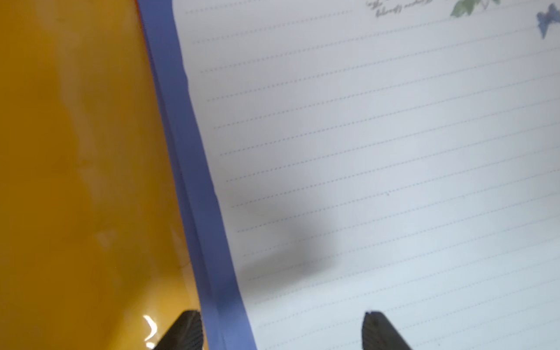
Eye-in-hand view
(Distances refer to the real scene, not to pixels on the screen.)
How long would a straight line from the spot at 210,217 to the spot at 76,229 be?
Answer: roughly 1.9 in
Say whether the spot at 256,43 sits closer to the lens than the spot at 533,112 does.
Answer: yes
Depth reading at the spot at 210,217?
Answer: roughly 4.4 in
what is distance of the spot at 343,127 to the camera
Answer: roughly 4.3 in
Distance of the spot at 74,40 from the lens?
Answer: roughly 3.7 in
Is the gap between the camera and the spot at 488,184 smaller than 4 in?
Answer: no
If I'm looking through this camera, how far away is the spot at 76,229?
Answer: roughly 4.2 in
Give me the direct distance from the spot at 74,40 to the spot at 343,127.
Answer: roughly 3.8 in
